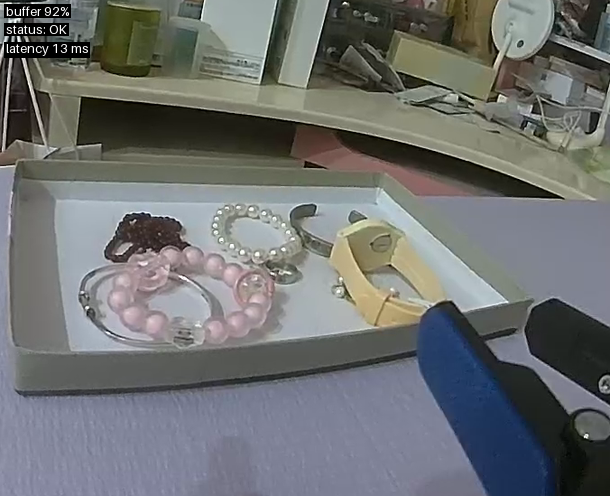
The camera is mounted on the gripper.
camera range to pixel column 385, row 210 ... 46.1 centimeters
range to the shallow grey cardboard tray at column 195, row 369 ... 23.3 centimeters
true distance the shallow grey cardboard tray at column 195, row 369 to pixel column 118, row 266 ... 9.9 centimeters
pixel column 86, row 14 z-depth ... 61.8 centimeters
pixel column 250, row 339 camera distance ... 28.1 centimeters
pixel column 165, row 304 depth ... 28.7 centimeters
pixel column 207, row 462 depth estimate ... 20.9 centimeters
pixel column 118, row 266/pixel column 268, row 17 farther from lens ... pixel column 268, row 17
